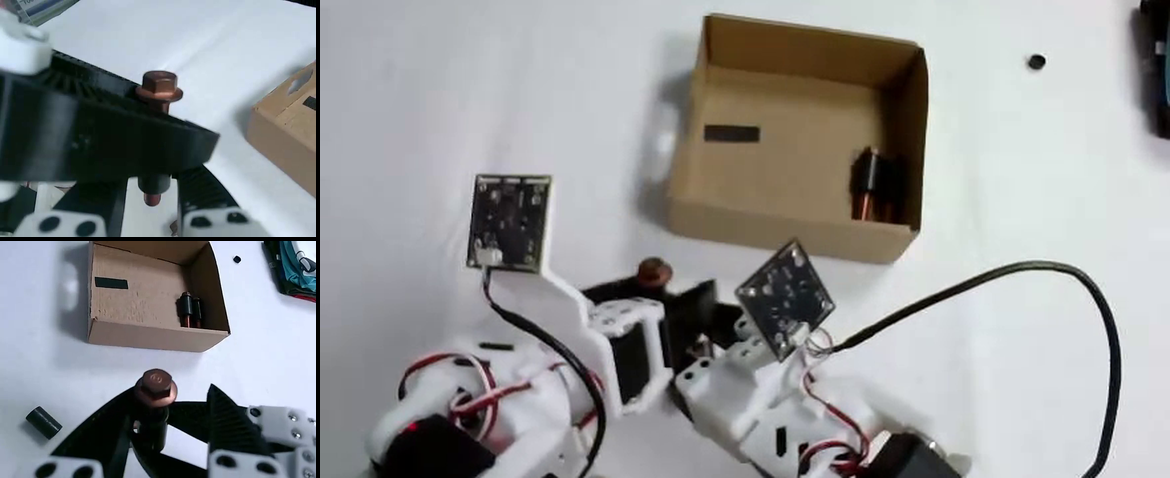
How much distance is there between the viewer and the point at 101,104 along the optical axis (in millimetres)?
64

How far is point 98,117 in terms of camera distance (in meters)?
0.064

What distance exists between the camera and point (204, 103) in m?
0.314

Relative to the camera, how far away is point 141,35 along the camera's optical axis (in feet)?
1.431

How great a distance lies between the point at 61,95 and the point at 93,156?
0.067ft

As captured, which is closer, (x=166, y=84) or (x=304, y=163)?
(x=166, y=84)

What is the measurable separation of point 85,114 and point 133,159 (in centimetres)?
2.5

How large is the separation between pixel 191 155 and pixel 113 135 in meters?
0.043

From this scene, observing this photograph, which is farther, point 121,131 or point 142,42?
point 142,42

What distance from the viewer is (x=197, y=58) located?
0.372 m

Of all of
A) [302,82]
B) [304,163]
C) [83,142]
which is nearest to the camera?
[83,142]

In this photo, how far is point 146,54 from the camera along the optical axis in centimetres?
39.9

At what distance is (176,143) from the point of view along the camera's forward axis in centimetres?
8.9

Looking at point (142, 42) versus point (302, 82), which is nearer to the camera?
point (302, 82)

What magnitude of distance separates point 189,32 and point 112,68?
16.2 centimetres

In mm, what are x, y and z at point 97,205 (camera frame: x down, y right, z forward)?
(32, -24, 83)

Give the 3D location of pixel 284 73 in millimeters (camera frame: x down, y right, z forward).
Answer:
(-66, 177, 324)

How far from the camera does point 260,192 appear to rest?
23.3 centimetres

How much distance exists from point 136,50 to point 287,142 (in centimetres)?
29.9

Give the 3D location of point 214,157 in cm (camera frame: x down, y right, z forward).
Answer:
(4.6, 6.2, 26.4)

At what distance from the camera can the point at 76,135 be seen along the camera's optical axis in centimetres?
6.2

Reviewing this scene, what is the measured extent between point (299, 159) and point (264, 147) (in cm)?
4.1

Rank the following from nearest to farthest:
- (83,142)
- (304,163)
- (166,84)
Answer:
(83,142) < (166,84) < (304,163)
